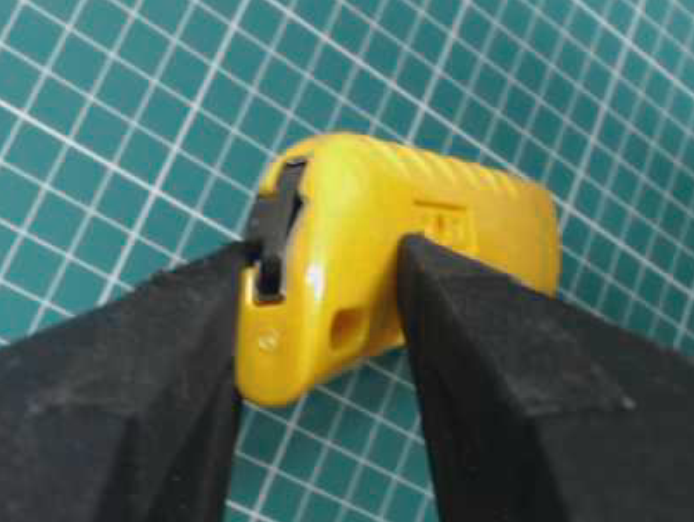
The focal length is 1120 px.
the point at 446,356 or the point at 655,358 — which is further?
the point at 446,356

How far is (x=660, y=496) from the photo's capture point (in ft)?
0.261

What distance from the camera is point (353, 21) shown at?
0.244m

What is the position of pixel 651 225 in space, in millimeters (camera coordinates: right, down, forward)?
(78, -9, 290)

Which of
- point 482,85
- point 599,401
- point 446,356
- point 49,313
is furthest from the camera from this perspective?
point 482,85

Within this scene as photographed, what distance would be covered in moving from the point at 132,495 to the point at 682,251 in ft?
0.764

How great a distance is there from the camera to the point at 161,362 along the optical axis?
10.1 cm

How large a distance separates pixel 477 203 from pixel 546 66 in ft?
0.326

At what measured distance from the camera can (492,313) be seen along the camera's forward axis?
117mm

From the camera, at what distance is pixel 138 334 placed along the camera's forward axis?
0.107 m

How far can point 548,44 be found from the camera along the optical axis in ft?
0.893

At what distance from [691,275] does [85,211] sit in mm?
164

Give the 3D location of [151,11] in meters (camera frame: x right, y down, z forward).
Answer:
(-0.039, -0.049, 0.219)

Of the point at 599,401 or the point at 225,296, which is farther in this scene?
the point at 225,296

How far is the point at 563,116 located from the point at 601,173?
0.060ft

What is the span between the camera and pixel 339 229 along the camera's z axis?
0.146 meters

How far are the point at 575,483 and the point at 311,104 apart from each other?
16.6 centimetres

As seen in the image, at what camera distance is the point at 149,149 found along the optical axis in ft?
0.719

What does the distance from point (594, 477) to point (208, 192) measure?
0.507 feet

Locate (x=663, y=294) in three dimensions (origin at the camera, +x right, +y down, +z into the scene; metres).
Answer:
(0.081, 0.009, 0.291)

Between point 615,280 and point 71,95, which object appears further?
point 615,280

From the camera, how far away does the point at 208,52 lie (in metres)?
0.226

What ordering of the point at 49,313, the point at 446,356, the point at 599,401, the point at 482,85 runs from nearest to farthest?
the point at 599,401 < the point at 446,356 < the point at 49,313 < the point at 482,85
